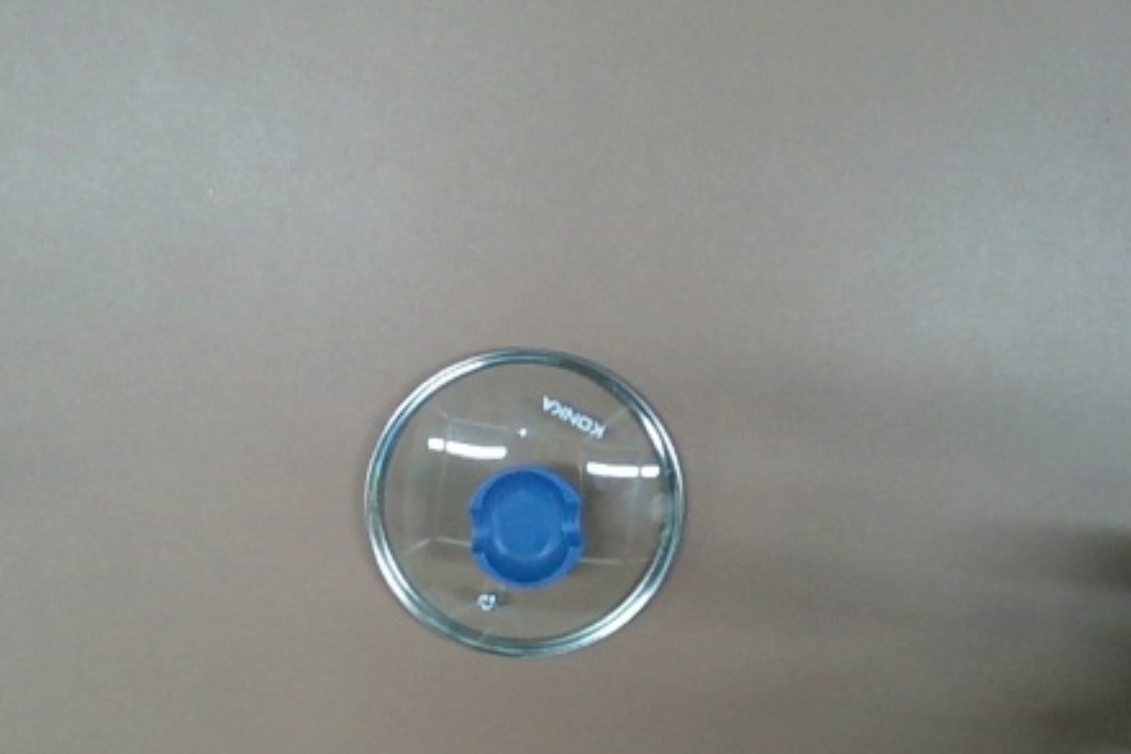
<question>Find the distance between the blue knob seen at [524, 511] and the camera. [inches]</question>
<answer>19.6</answer>
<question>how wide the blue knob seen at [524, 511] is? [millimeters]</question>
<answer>53</answer>
